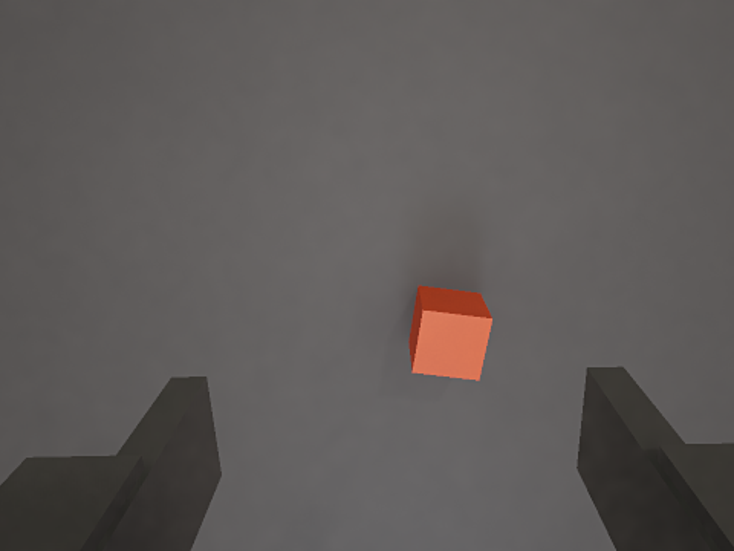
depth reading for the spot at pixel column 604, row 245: 232 mm
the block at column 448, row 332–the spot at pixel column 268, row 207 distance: 88 mm
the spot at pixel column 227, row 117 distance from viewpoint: 217 mm
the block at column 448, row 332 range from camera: 217 mm
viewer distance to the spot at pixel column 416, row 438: 265 mm
